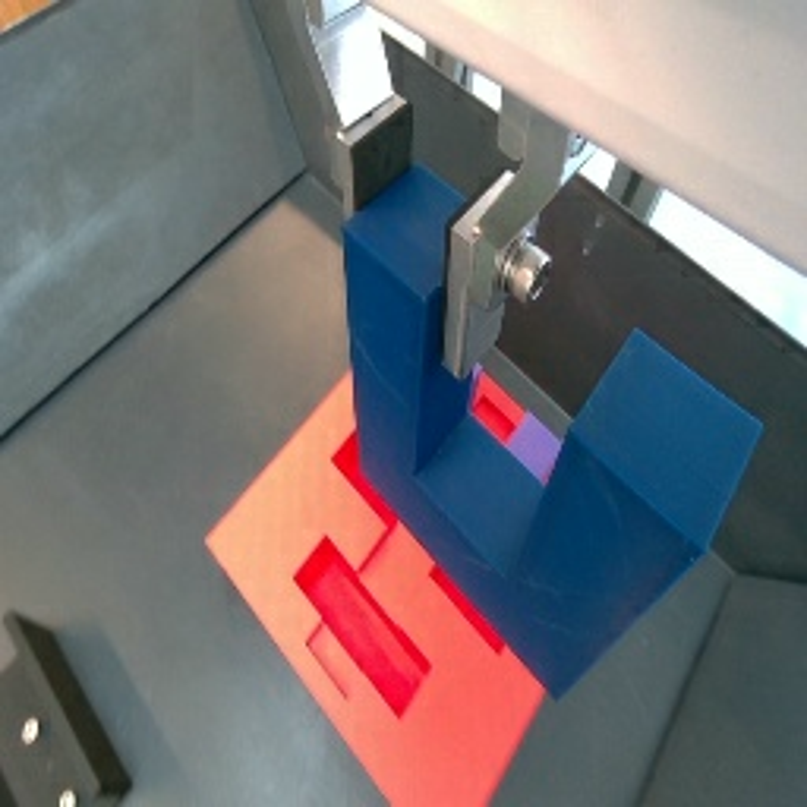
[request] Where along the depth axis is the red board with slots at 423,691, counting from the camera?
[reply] 32.5 centimetres or so.
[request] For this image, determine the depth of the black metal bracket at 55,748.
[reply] Around 35.0 centimetres.
